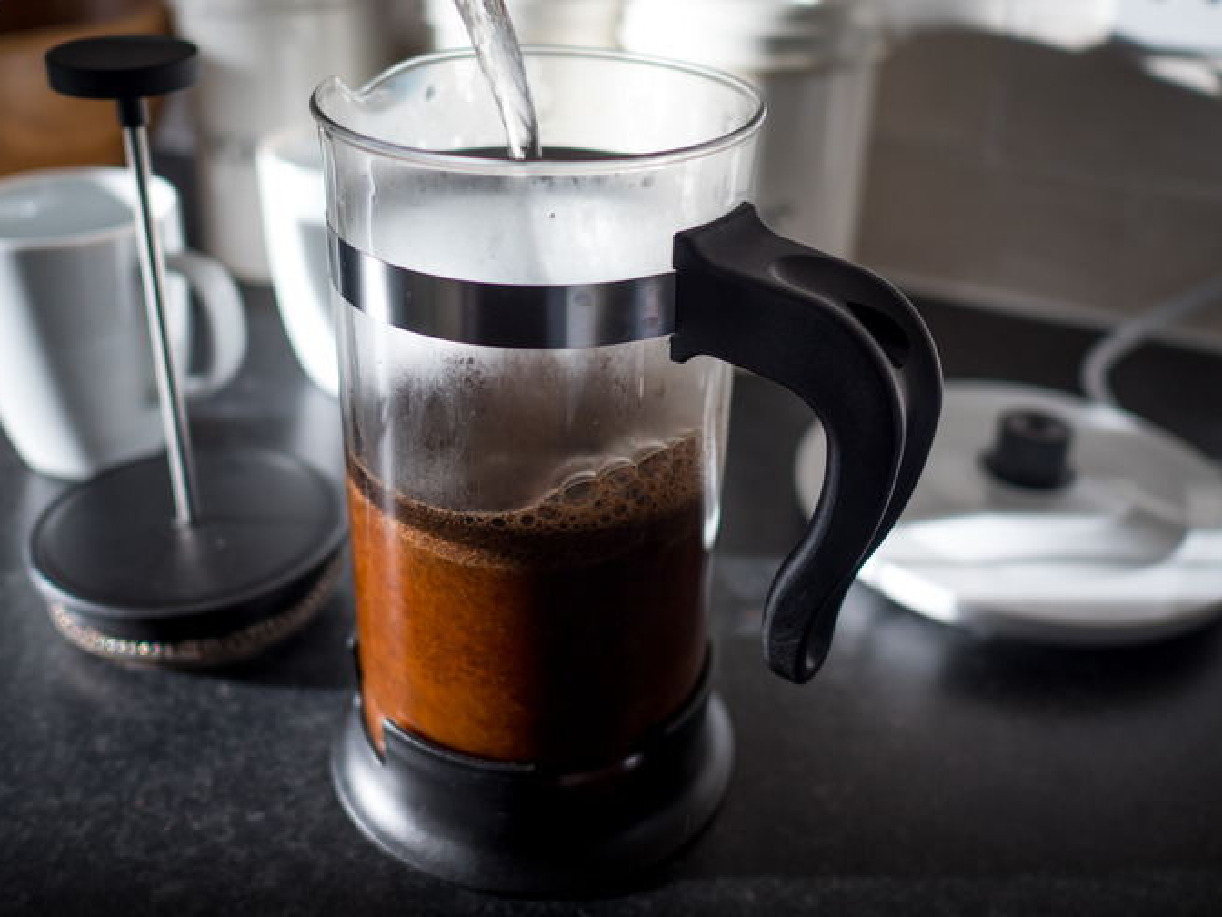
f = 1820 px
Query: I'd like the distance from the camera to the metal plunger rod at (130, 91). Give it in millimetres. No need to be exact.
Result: 544 mm
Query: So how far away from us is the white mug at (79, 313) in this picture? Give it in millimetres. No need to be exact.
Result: 648 mm
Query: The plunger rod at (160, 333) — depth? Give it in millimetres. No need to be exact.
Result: 599 mm
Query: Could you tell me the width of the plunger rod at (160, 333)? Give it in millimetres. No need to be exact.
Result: 6 mm
